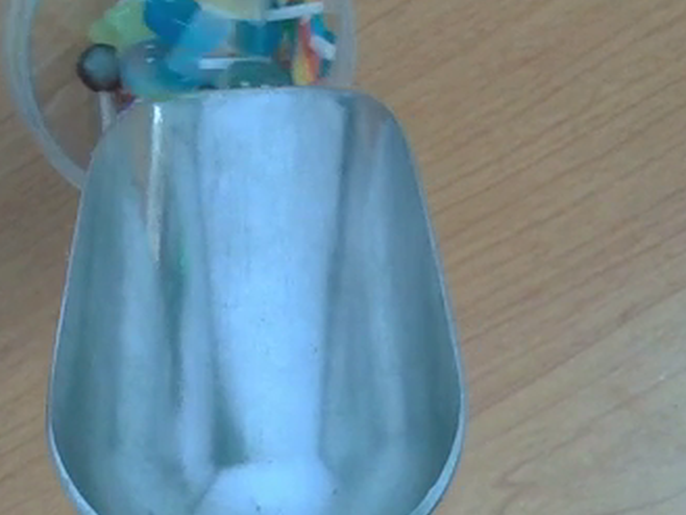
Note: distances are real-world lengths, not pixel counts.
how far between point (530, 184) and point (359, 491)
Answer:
15.6 centimetres
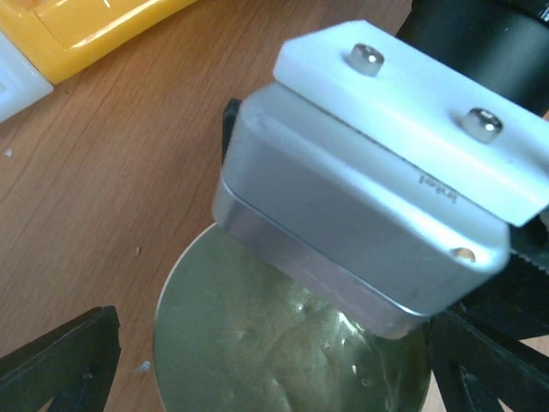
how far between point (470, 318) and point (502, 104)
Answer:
5.0 centimetres
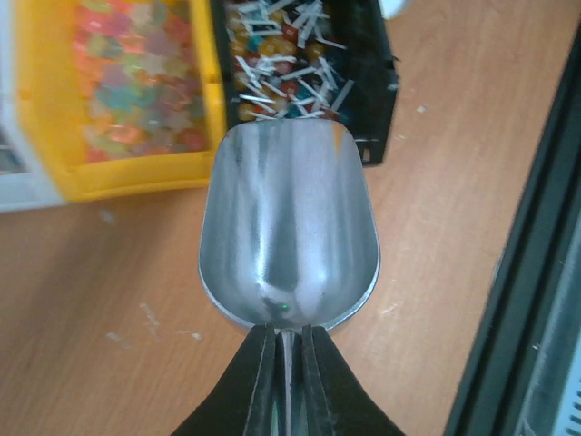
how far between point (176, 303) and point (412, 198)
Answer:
21.8 centimetres
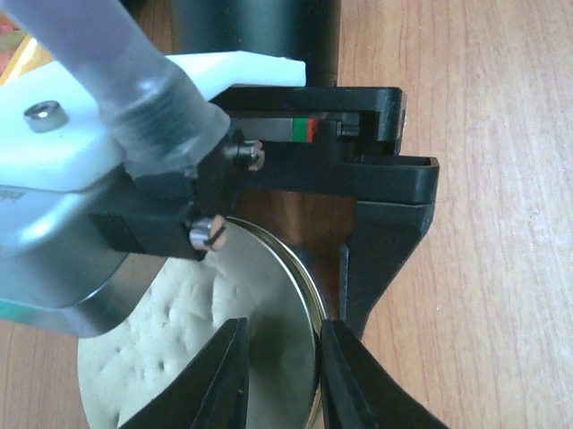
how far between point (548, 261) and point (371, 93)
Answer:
10.9 centimetres
